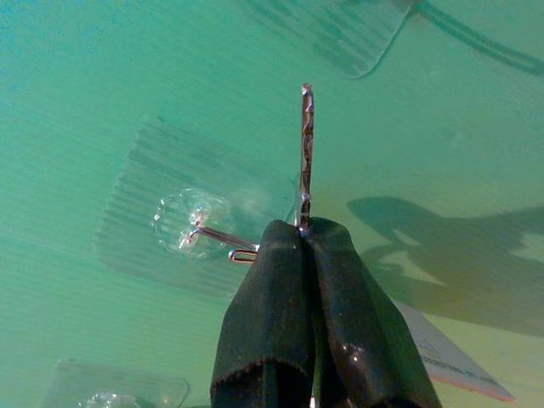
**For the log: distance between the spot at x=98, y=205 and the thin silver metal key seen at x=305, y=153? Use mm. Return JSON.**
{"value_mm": 67}

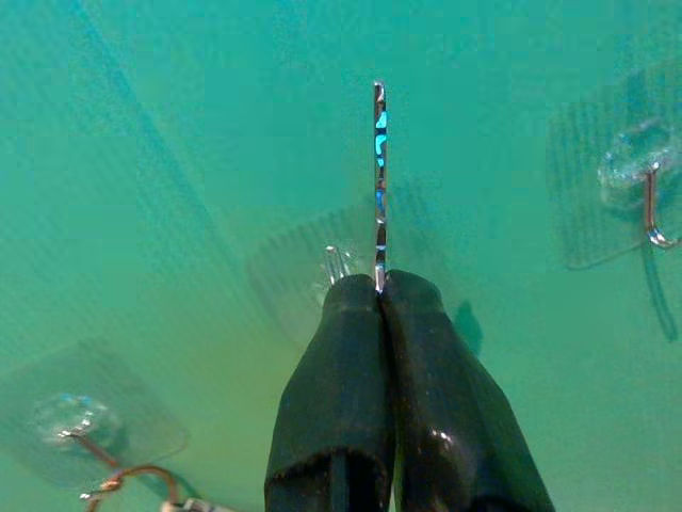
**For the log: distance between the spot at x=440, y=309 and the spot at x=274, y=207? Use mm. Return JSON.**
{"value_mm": 55}

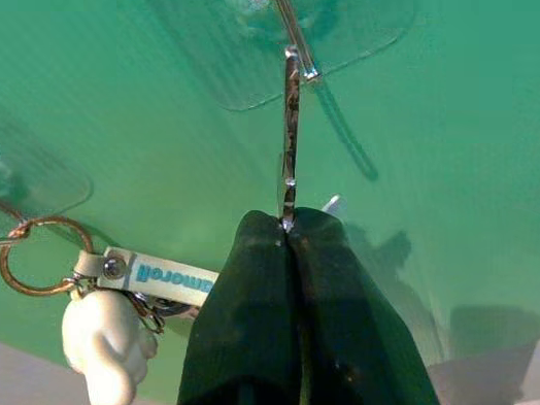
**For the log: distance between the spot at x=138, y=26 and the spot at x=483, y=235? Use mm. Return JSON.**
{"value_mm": 167}

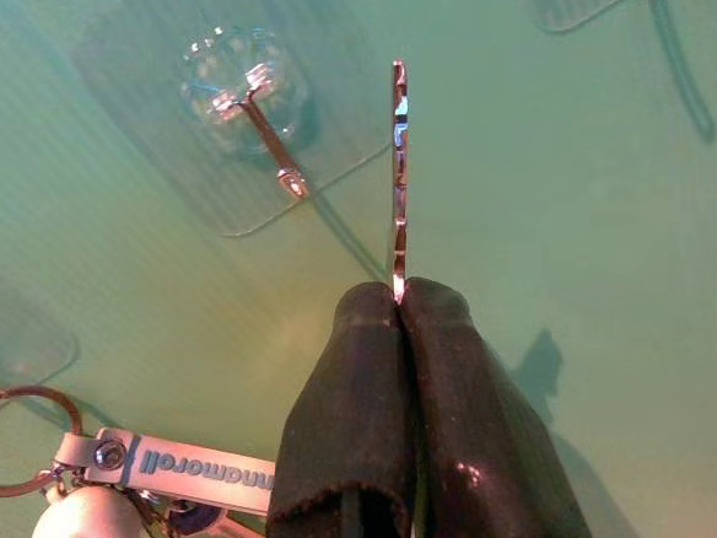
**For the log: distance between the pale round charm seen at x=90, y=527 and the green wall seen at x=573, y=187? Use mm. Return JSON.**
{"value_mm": 152}

